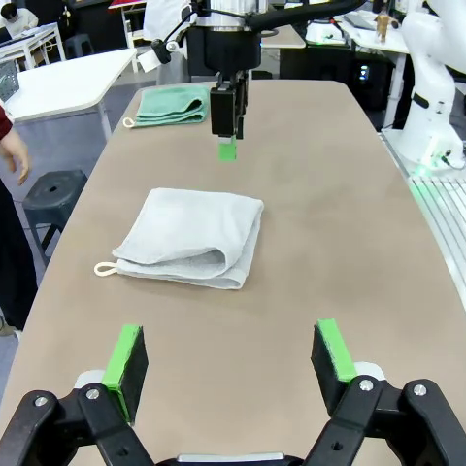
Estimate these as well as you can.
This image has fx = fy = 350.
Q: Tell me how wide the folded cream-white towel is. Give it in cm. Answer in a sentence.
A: In reality, the folded cream-white towel is 19.3 centimetres wide.
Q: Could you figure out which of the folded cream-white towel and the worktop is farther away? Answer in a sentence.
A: Of the pair the folded cream-white towel and the worktop, the one farther out is the folded cream-white towel.
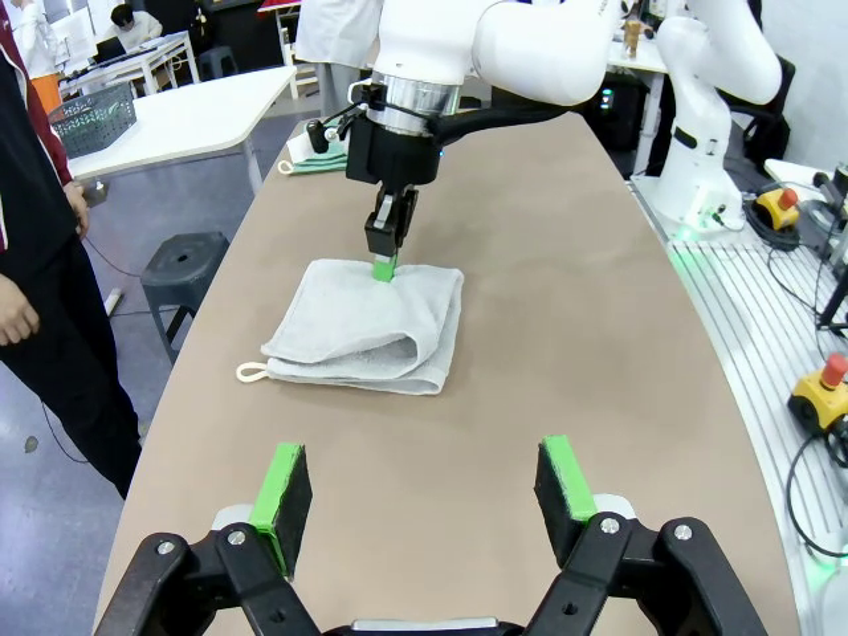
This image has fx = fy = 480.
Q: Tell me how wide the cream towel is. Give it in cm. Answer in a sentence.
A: In reality, the cream towel is 19.2 centimetres wide.
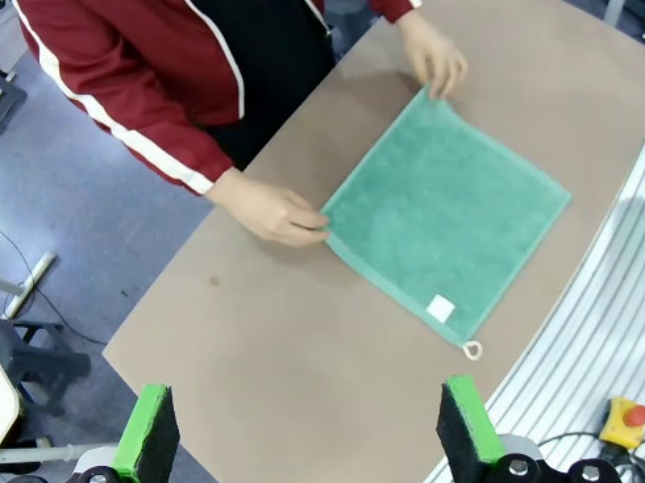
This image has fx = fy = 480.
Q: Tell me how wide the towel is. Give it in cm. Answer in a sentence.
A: In reality, the towel is 32.2 centimetres wide.
